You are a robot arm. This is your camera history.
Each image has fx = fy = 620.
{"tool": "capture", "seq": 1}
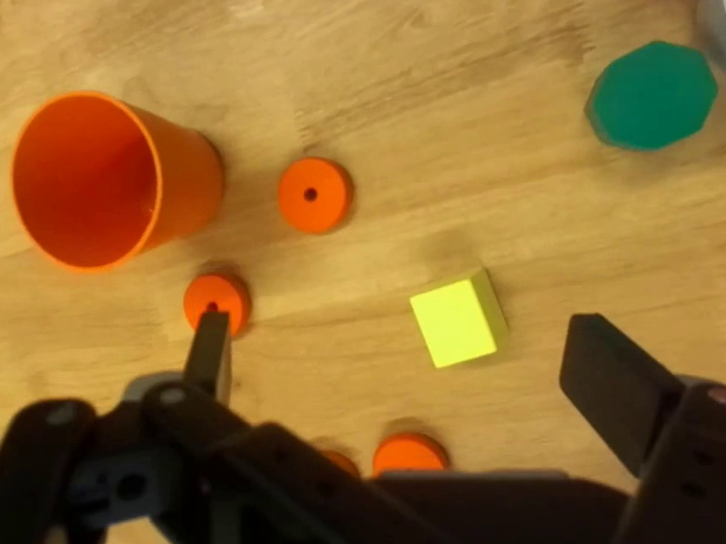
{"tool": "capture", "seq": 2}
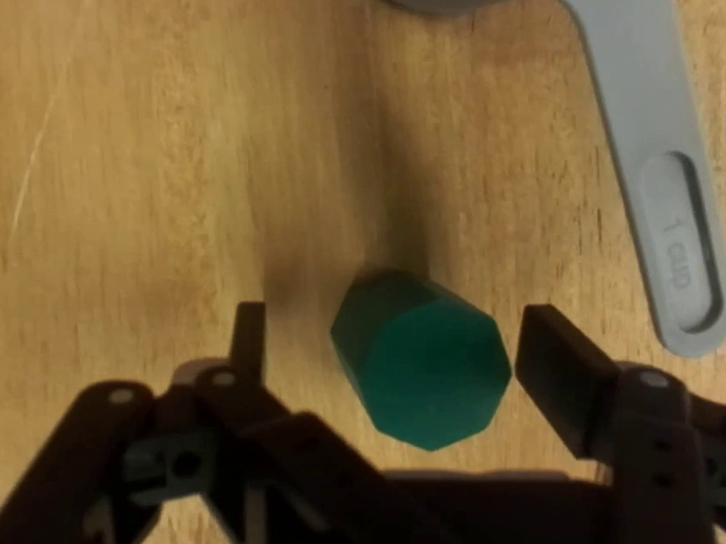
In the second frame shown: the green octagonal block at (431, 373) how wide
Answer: 50 mm.
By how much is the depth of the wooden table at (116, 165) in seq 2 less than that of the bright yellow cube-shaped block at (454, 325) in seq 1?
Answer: 96 mm.
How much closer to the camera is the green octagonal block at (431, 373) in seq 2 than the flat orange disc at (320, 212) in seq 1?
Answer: 154 mm.
